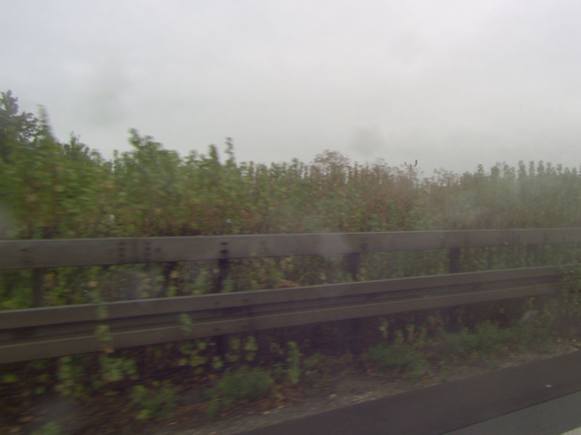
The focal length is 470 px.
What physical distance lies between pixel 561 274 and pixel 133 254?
466cm

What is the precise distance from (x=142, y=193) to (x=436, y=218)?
3161 mm

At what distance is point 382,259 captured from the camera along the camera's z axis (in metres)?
4.65

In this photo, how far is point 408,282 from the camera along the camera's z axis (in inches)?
182

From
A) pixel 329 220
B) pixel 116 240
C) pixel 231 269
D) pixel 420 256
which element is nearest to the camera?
pixel 116 240

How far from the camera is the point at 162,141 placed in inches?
149

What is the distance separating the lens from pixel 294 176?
442 centimetres

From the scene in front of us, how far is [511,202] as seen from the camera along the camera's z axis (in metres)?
5.47

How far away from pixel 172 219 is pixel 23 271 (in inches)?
43.3

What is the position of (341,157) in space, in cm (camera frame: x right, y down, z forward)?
(64, -73, 589)

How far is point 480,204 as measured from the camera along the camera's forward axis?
5.38m

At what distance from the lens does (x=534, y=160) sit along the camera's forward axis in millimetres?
5863

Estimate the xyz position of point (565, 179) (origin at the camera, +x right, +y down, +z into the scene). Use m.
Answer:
(3.67, -0.49, 5.99)

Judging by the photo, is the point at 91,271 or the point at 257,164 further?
the point at 257,164

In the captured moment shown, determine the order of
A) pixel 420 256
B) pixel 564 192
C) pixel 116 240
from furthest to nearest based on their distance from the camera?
pixel 564 192 > pixel 420 256 > pixel 116 240

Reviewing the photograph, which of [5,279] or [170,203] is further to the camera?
[170,203]

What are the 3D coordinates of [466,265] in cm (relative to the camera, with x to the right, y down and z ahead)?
(192, 50, 506)

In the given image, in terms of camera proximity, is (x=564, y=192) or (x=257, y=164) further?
(x=564, y=192)

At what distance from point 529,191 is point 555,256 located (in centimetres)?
86

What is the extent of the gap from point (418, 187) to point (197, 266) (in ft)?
12.5

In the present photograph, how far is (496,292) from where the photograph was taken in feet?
16.0

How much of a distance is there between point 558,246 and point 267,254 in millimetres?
4212

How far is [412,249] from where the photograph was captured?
4992 mm
